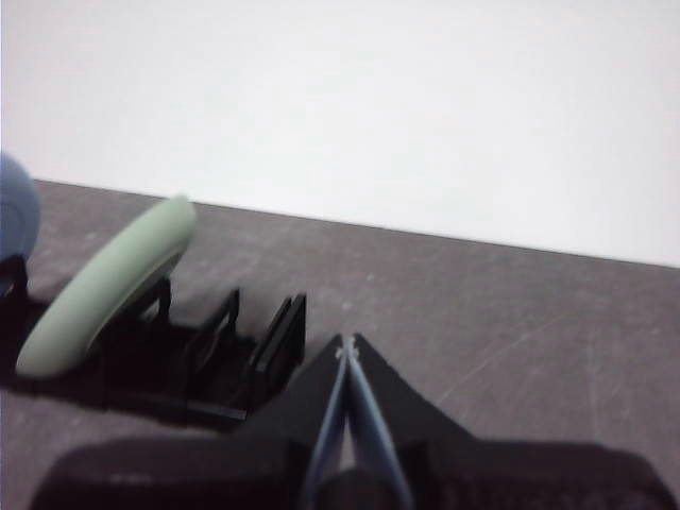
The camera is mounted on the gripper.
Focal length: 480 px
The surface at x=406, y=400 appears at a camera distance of 0.092 meters.
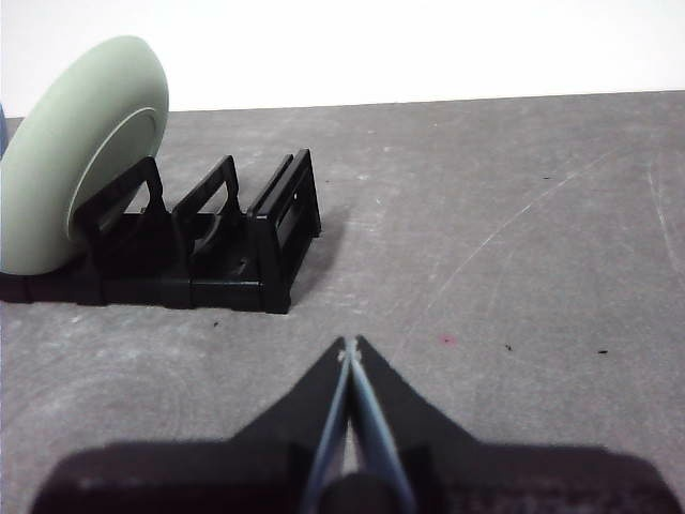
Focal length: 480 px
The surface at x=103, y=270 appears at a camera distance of 0.361 meters.
